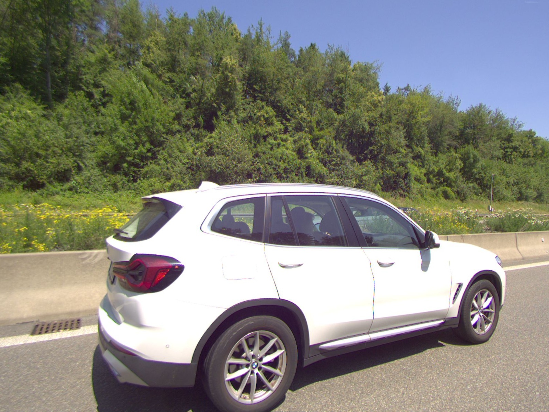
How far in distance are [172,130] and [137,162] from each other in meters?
6.03

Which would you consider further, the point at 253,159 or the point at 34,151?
the point at 253,159

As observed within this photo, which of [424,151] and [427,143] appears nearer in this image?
[424,151]

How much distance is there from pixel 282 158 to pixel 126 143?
16500mm

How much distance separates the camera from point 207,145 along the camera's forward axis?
31.2 meters

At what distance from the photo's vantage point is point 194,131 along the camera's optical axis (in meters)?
34.4

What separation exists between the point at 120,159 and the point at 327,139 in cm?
2432

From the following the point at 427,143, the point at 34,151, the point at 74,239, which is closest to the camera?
the point at 74,239

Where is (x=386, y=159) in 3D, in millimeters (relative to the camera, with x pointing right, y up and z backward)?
(16086, 6315, -47831)

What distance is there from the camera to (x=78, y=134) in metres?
30.1

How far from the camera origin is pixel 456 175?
54239 mm

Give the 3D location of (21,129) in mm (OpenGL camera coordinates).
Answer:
(-18918, 5472, -26011)

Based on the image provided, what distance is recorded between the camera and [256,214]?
2.59 m

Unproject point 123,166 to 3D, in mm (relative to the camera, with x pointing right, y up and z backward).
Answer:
(-13317, 3393, -30423)

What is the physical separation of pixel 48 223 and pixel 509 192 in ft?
228

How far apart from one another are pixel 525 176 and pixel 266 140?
52202 mm

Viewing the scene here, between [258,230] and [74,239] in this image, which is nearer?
[74,239]

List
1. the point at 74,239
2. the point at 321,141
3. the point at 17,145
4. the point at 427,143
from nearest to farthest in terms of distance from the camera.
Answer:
the point at 74,239, the point at 17,145, the point at 321,141, the point at 427,143

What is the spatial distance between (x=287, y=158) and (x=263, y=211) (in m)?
36.1

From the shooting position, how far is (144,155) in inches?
1312

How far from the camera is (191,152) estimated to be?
31.3 meters

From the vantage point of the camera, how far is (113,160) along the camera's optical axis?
29.9m

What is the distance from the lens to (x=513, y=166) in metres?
65.2
